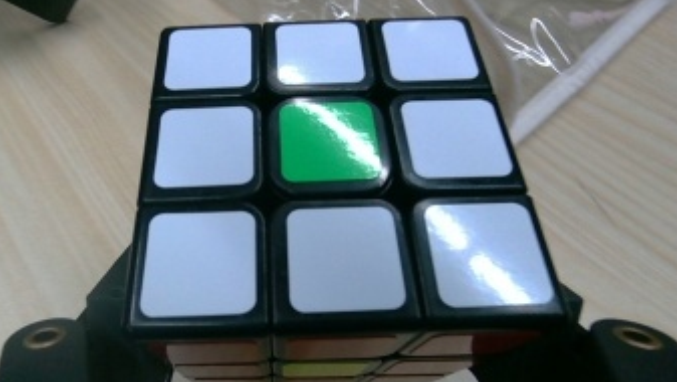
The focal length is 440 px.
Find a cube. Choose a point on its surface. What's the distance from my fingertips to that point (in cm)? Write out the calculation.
Where the fingertips would meet: at (309, 246), depth ~ 11.2 cm
Cube: at (318, 51), depth ~ 6.8 cm
Forward = object depth - fingertip depth = 6.8 - 11.2 = -4.4 cm
Right of the fingertips ~ -0.2 cm
Down from the fingertips ~ -3.3 cm
Distance = sqrt(forward**2 + right**2 + down**2) = sqrt((-4.4)**2 + (-0.2)**2 + (-3.3)**2) = 5.5 cm
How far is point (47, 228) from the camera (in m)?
0.17
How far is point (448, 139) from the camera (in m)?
0.06
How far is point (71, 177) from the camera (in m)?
0.18
